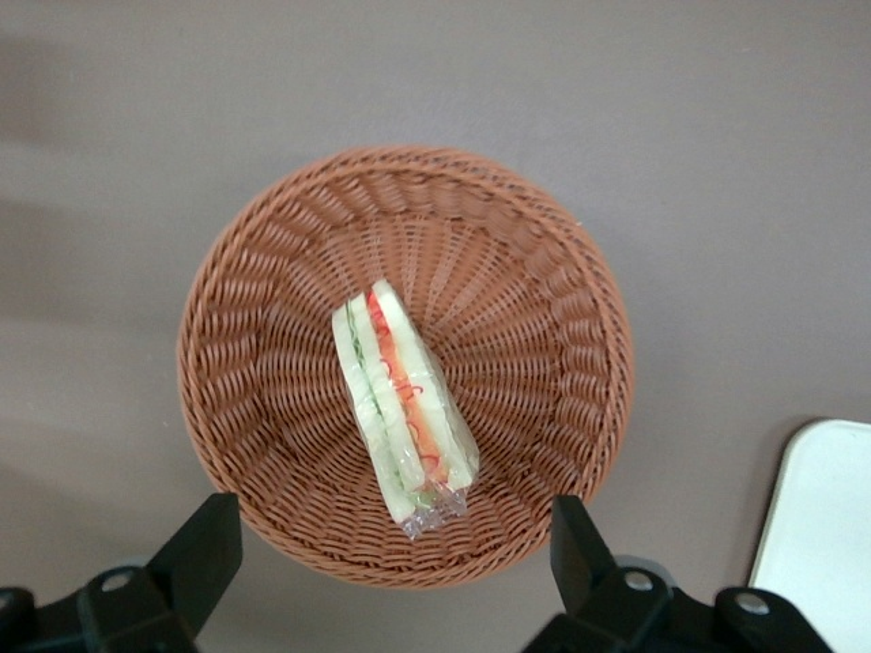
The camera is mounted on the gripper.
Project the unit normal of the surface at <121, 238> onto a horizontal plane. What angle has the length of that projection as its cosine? 90°
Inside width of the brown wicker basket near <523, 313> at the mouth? 0.273m
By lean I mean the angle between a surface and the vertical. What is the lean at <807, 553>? 89°
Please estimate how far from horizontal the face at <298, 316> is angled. 4°
